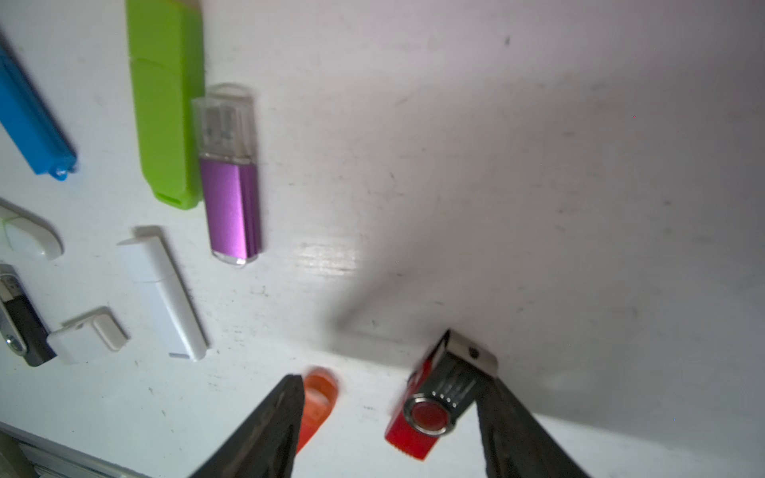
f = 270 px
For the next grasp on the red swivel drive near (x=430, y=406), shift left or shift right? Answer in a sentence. Relative to my fingers, the red swivel drive near (x=430, y=406) is on my right.
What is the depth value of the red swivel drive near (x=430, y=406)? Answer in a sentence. From the lens, the red swivel drive near (x=430, y=406) is about 3.5 inches away.
